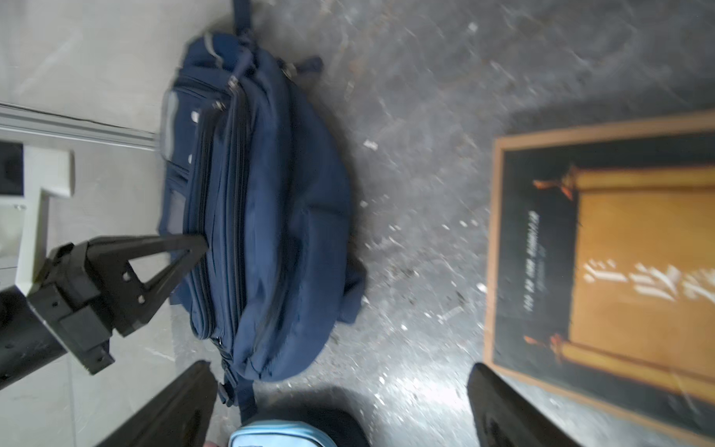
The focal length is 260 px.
**Estimate how far from the lens the spot at pixel (457, 25) is. [mm] Digits only.**
200

**Estimate how far from the lens the spot at pixel (606, 178) is. [mm] Digits only.**
147

**Estimate how far from the lens the bag at (266, 193) is. [mm] Digits only.**
222

**Estimate how far from the lens the spot at pixel (150, 203) is. [mm] Digits only.**
671

**Estimate how far from the lens the spot at pixel (262, 328) is. [mm] Digits only.**
230

**Estimate how far from the lens the spot at pixel (544, 315) is. [mm] Digits only.**
170

**Is the camera more than 470 millimetres away from the spot at pixel (392, 180)?**
No.

**How far are the spot at pixel (392, 180) and the bag at (266, 193) from each other? [mm] Digits only.**
112

